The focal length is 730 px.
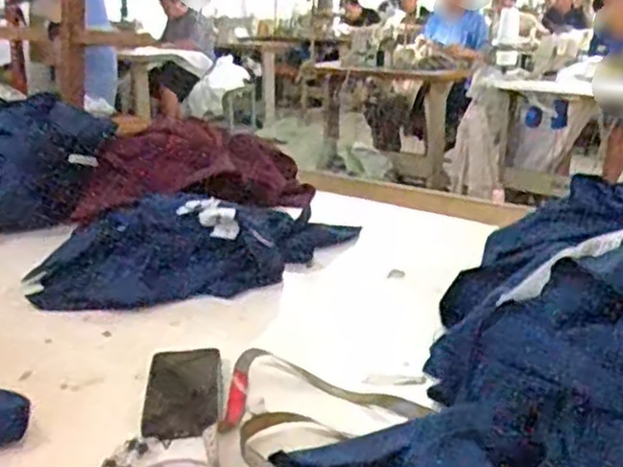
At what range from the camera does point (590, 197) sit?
935mm

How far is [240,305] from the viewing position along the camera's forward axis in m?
1.011

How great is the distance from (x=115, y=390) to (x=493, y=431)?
1.290 feet

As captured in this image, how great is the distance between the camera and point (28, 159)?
128.8 centimetres

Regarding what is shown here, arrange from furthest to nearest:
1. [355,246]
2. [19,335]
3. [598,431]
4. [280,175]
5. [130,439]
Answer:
[280,175]
[355,246]
[19,335]
[130,439]
[598,431]

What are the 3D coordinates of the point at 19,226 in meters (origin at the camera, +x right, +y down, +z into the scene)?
(-0.482, -0.011, 1.234)

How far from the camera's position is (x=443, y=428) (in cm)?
64.1

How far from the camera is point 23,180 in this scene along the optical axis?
126.7cm

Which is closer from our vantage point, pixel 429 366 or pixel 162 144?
pixel 429 366

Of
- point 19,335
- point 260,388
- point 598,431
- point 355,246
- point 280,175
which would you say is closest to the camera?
point 598,431

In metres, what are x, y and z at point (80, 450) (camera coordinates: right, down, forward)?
(-0.210, 0.197, 0.682)

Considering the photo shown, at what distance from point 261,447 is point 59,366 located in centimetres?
29.5

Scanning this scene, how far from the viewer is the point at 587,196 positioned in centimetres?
93.7

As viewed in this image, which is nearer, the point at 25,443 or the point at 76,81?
the point at 25,443

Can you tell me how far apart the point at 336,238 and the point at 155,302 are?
320 mm

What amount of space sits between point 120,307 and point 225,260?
0.160 meters

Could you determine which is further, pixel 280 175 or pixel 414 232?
pixel 280 175

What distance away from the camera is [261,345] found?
0.893 meters

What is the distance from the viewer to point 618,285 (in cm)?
71.1

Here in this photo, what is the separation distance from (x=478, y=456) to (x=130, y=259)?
0.631m

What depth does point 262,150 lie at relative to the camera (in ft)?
5.038

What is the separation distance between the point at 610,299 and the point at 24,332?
698 millimetres

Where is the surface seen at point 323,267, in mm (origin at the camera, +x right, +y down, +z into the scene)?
(20, 53, 1161)
